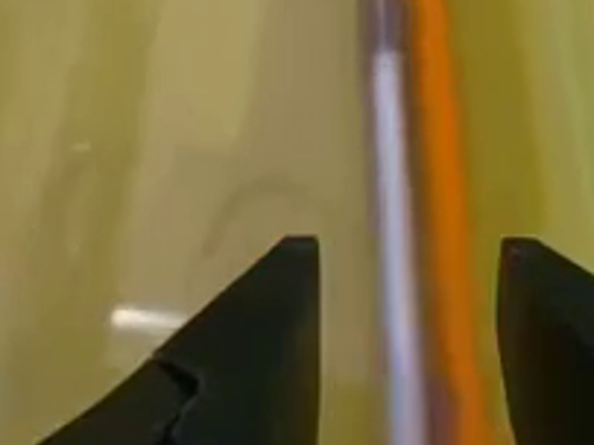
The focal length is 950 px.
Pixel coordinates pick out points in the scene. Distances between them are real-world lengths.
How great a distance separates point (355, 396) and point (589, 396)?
114 millimetres

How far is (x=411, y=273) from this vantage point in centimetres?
19.3

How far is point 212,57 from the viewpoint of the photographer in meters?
0.21

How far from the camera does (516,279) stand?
3.83 inches

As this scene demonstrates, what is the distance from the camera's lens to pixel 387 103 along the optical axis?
0.661 ft

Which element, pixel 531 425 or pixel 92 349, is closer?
pixel 531 425

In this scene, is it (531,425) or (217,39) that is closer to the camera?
(531,425)

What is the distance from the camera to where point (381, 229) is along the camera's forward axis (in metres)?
0.20

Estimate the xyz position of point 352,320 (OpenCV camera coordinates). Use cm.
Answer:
(1.1, 1.9, 19.5)

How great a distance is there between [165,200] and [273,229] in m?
0.02

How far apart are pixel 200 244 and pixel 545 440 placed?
4.75 inches

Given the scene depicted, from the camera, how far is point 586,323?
8.3cm

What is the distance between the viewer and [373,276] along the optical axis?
196mm

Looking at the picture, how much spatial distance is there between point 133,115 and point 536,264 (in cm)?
13.2

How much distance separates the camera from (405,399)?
7.42 inches

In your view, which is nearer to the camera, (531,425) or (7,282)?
(531,425)

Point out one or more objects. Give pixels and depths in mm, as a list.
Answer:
- orange pencil (443, 165): 192 mm

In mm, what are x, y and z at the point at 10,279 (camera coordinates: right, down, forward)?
(-61, 12, 206)
